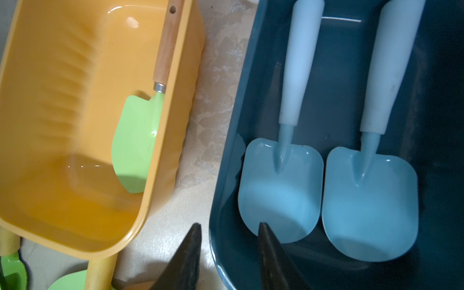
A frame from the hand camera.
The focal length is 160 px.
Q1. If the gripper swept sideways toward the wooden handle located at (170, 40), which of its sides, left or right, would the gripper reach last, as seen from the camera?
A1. Left.

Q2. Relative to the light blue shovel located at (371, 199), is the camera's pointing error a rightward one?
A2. No.

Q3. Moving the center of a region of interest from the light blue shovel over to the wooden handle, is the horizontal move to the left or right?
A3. Left.

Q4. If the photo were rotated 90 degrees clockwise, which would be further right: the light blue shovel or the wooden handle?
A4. The wooden handle.

